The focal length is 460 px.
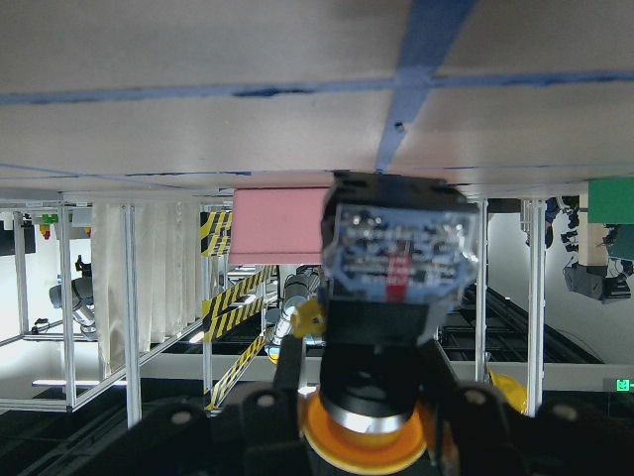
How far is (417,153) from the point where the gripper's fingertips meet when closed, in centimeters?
14.5

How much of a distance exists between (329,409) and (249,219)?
0.498 meters

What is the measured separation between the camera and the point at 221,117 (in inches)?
6.23

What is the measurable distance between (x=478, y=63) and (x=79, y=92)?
0.334ft

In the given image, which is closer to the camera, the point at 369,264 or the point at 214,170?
the point at 369,264

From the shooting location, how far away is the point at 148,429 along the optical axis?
97 millimetres

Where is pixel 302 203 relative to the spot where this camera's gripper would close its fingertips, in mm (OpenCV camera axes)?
(-41, -81, 452)

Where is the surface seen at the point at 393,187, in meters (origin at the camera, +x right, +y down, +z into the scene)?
(0.017, -0.012, 0.117)

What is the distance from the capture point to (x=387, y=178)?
12.4 cm

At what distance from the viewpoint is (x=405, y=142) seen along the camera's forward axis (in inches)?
8.85

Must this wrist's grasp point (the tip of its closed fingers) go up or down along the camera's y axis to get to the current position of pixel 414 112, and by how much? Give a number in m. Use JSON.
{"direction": "up", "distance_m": 0.080}

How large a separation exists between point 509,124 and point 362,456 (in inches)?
5.10

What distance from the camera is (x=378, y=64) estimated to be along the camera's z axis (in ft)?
0.333

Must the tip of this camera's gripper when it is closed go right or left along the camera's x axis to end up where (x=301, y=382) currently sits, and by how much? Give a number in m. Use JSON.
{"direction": "left", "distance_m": 0.018}

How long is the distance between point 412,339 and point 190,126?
114 millimetres

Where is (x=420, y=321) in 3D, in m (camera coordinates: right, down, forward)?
(0.025, 0.023, 0.123)

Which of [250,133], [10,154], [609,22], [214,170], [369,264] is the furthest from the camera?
[214,170]

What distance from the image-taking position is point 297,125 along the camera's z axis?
0.572 ft

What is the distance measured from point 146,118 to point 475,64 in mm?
111

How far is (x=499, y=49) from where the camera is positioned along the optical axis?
91mm

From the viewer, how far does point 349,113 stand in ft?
0.507

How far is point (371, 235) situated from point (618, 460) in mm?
66

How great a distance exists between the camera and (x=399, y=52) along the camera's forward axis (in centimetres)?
9.3

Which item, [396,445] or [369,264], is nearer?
[369,264]

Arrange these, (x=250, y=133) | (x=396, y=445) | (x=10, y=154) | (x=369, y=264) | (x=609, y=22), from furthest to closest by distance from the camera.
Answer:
(x=10, y=154), (x=250, y=133), (x=396, y=445), (x=369, y=264), (x=609, y=22)

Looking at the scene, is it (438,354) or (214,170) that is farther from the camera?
(214,170)

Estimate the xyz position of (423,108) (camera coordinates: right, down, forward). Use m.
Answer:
(0.031, -0.041, 0.148)
